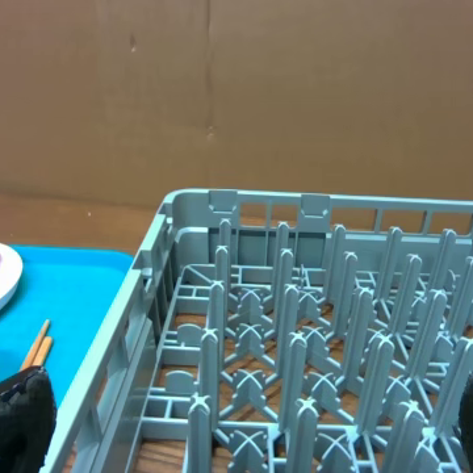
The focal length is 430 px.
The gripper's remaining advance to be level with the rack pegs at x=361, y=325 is 178 mm.
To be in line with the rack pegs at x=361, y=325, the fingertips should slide 75 mm right.
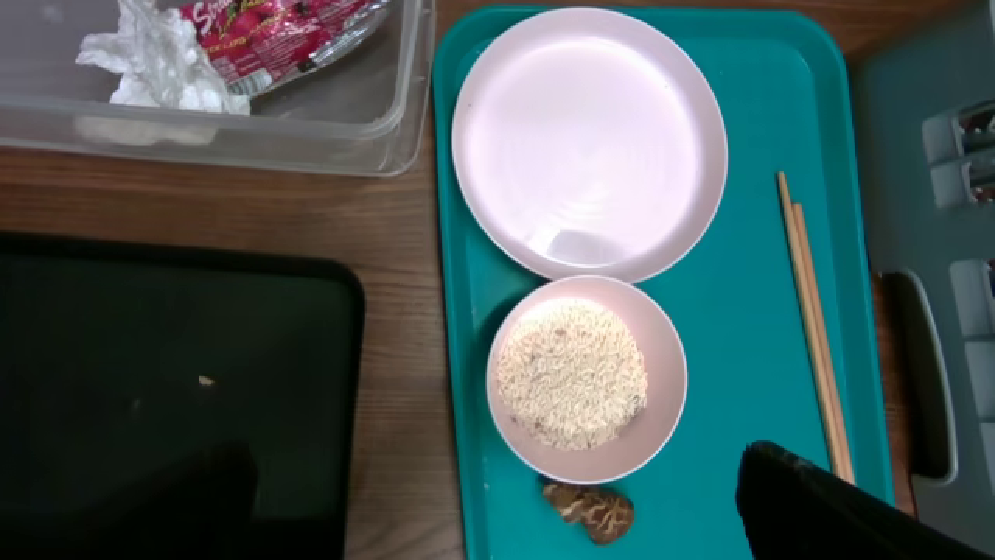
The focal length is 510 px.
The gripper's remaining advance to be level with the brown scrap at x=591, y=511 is 142 mm.
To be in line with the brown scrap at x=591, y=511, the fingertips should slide 56 mm right.
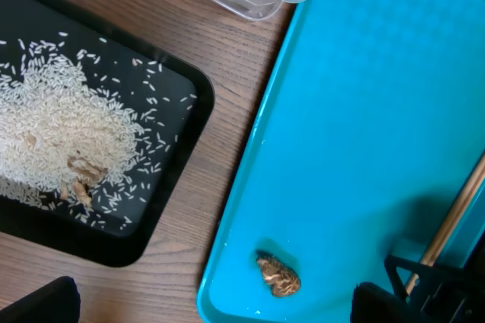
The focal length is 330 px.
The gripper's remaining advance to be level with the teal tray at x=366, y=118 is 243 mm.
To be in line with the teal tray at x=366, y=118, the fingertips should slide 148 mm right.
